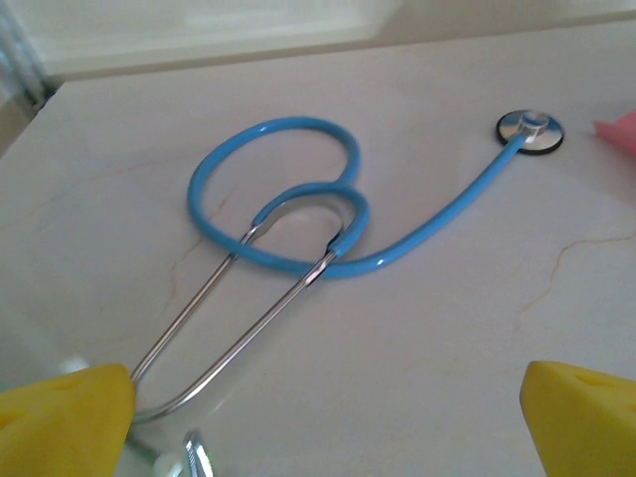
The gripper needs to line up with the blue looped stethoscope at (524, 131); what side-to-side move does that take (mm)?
About 143 millimeters right.
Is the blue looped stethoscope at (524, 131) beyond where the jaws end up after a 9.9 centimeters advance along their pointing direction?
Yes
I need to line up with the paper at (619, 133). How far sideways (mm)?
Just about 202 millimeters right.
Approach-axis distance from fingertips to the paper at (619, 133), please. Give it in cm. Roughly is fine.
20 centimeters ahead.
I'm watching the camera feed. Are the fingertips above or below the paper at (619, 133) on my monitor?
The fingertips appear below the paper at (619, 133) in the image.
